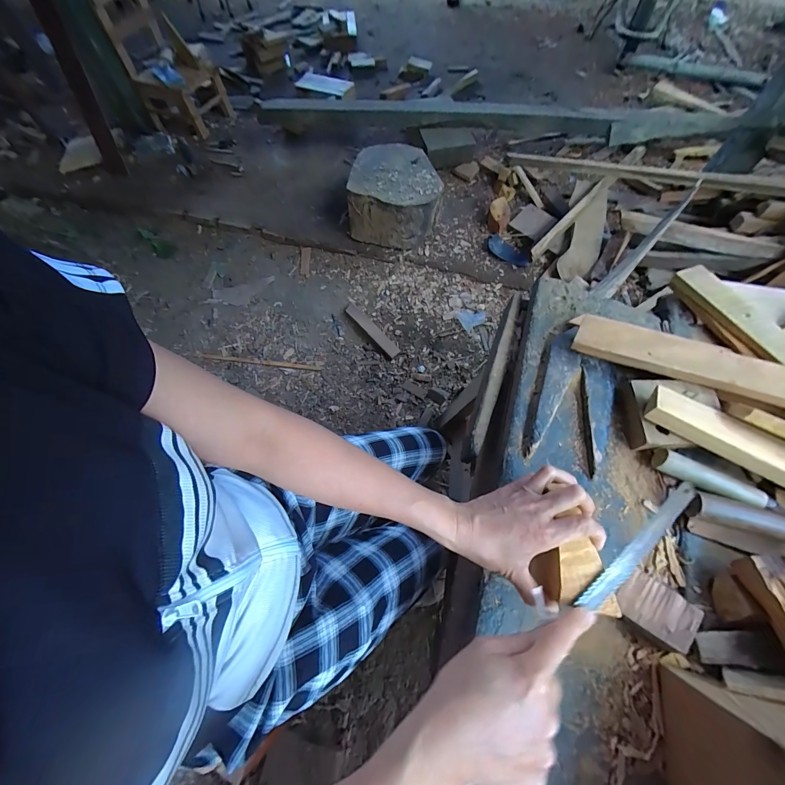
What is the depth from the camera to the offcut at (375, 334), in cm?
128.6
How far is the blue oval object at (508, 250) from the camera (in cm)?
135.1
